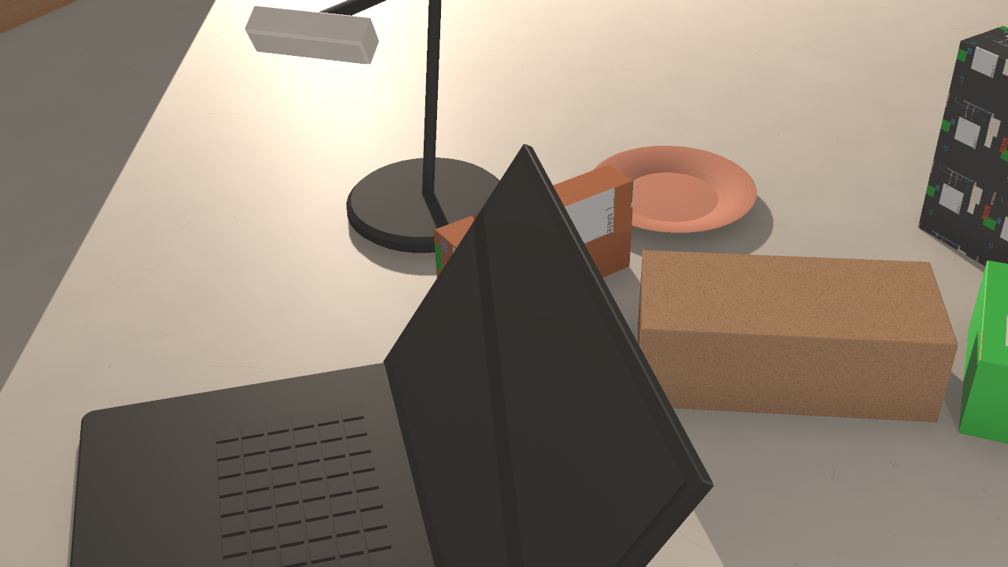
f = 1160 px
The camera's distance to the plate at (683, 188) comes out to 1170 mm.
Pixel (347, 453) sits 860 mm from the camera.
The box at (796, 335) lies at roughly 859 mm from the camera.
Along the camera's viewing axis, pixel (950, 188) is 1062 mm out.
Pixel (531, 386) and pixel (722, 148) differ in depth, and the closer of them is pixel (531, 386).
Pixel (522, 276) sits 797 mm from the camera.
Along the camera's viewing axis, pixel (394, 346) is 936 mm out.
The distance between the lens and pixel (98, 414) is 899 mm.
